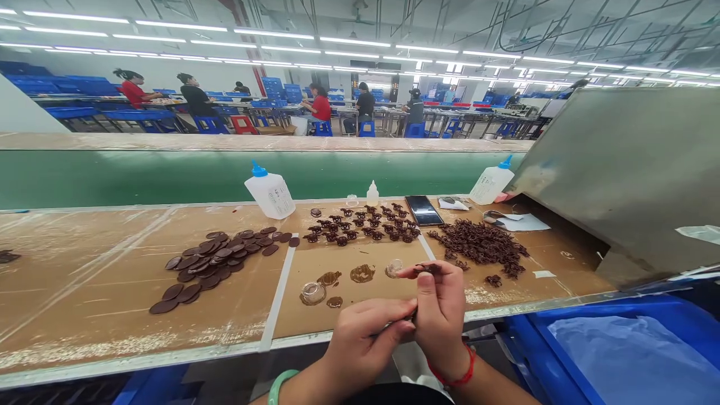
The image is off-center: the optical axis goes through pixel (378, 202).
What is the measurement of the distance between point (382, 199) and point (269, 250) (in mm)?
356

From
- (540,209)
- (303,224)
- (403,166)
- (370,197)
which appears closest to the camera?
(303,224)

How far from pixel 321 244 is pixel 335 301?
15.7 centimetres

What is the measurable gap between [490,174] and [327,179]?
0.599 metres

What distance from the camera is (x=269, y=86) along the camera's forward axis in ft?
17.240

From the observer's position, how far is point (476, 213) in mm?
543

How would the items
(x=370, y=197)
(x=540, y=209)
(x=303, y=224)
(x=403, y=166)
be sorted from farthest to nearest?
(x=403, y=166) > (x=540, y=209) > (x=370, y=197) > (x=303, y=224)

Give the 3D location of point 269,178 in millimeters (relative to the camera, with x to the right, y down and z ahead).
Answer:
(-248, -71, 405)

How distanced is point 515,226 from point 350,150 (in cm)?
92.0

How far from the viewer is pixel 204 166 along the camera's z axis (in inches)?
35.47

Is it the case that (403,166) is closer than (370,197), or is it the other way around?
(370,197)

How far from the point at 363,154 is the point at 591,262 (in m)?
0.974

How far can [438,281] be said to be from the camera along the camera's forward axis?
21.4 cm

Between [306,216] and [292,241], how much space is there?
0.109 meters

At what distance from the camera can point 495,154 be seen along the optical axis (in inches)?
45.97

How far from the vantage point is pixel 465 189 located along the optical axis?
725 millimetres

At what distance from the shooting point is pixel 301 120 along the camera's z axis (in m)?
3.268

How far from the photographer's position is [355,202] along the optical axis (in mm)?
557

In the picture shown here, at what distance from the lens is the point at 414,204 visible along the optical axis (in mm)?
560

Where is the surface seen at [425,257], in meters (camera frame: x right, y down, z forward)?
(0.102, 0.161, 0.390)

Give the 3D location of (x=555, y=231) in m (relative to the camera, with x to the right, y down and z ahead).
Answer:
(0.505, 0.110, 0.507)

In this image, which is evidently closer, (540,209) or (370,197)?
(370,197)
